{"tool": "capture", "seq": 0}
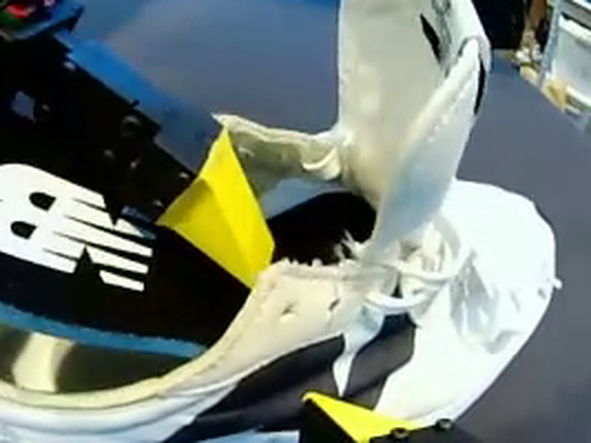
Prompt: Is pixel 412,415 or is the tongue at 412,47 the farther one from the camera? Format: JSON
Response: {"value": "pixel 412,415"}

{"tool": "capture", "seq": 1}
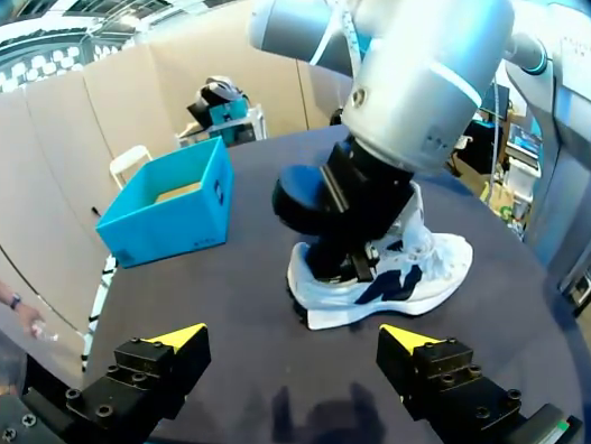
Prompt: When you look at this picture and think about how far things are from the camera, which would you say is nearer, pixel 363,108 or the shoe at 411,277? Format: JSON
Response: {"value": "pixel 363,108"}

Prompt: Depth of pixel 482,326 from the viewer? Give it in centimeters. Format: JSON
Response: {"value_cm": 25.3}

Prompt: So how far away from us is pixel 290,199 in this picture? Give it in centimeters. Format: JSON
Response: {"value_cm": 18.5}

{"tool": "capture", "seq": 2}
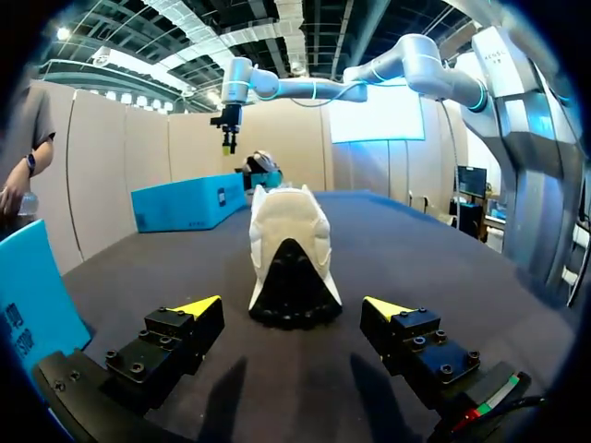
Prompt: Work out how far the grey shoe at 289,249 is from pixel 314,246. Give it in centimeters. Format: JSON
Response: {"value_cm": 2.3}

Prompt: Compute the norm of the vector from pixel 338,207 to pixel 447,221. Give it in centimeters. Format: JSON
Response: {"value_cm": 172.2}

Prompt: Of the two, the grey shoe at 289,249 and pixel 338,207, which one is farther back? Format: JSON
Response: {"value": "pixel 338,207"}

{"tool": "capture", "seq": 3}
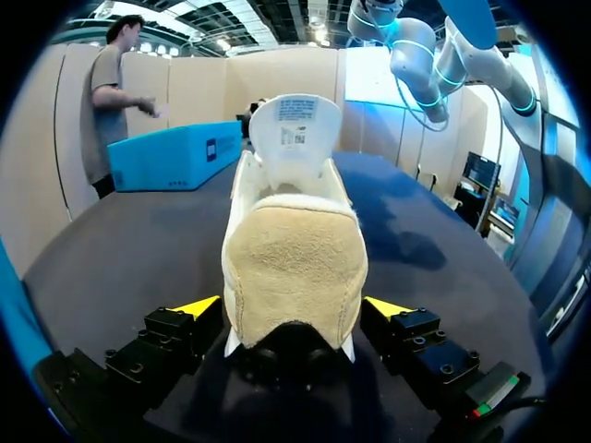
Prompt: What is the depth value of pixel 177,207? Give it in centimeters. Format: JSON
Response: {"value_cm": 31.6}

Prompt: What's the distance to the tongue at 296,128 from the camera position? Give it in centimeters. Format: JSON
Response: {"value_cm": 15.4}

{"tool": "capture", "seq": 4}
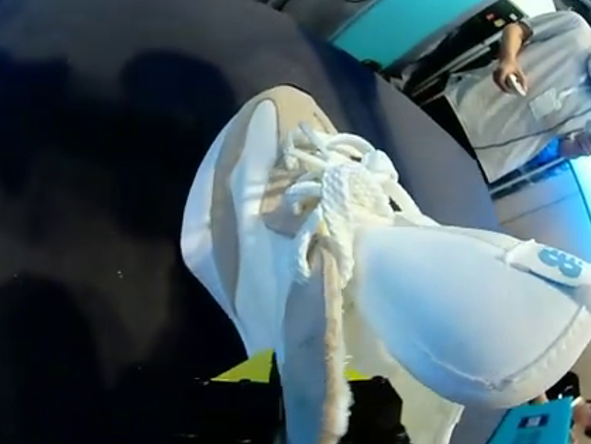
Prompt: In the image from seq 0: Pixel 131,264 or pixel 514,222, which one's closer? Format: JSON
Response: {"value": "pixel 131,264"}

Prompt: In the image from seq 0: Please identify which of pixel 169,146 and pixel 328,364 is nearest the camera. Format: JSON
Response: {"value": "pixel 169,146"}

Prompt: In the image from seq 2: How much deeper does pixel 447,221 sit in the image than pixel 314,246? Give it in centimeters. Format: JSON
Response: {"value_cm": 142.7}

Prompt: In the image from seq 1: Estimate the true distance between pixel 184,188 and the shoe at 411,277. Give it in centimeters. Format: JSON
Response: {"value_cm": 74.7}

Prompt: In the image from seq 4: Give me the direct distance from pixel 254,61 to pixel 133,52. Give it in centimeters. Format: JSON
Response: {"value_cm": 12.3}

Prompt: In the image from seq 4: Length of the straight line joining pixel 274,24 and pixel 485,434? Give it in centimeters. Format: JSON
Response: {"value_cm": 66.6}

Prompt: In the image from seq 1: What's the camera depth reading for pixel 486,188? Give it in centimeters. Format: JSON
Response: {"value_cm": 176.5}

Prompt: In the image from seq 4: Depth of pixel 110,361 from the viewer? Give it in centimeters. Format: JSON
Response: {"value_cm": 11.0}

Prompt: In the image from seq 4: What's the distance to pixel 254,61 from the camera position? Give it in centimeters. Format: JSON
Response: {"value_cm": 26.5}

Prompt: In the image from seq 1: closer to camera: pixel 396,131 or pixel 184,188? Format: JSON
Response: {"value": "pixel 396,131"}

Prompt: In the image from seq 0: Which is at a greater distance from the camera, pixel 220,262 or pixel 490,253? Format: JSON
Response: {"value": "pixel 490,253"}

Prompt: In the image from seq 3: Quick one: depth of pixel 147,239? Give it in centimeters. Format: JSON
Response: {"value_cm": 22.7}

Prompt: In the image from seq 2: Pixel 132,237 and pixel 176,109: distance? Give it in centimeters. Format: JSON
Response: {"value_cm": 648.5}

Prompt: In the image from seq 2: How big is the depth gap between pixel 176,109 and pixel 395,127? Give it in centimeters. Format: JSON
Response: {"value_cm": 309.1}

